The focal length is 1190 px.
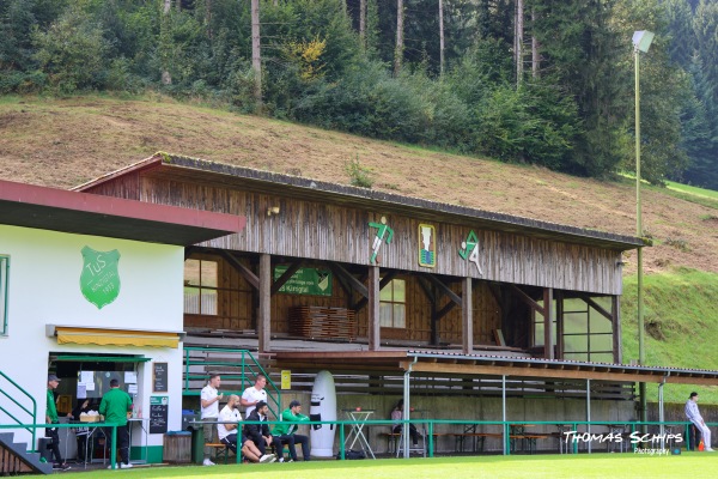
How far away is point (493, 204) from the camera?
54.2 m

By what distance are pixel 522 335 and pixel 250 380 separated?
1416 cm

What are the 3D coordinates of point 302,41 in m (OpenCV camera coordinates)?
(-3.03, -10.54, 63.56)

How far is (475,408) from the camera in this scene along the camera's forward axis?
30250mm

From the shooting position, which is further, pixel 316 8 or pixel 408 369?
pixel 316 8

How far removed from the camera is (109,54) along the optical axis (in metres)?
59.2

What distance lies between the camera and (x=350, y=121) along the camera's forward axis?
205ft

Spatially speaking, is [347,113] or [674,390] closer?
[674,390]

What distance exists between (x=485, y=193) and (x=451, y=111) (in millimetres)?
10909

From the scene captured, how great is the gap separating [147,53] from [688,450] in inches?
1540

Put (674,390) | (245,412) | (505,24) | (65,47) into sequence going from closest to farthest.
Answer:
1. (245,412)
2. (674,390)
3. (65,47)
4. (505,24)

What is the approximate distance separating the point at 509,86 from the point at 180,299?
1981 inches

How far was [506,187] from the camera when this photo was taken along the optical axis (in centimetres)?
5909

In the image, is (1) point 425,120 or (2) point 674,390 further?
(1) point 425,120

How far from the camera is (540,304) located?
36875 millimetres

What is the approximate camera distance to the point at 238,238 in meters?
25.3

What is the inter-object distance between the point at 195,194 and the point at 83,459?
20.6ft

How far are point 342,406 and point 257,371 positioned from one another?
2.18 m

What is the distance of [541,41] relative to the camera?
70.2m

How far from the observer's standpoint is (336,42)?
211ft

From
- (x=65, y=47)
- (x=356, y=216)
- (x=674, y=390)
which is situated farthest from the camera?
(x=65, y=47)

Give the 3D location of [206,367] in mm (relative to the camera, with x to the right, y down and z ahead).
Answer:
(-3240, 2707, 25359)

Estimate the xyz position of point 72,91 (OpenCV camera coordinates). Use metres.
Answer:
(-12.98, -6.70, 54.09)
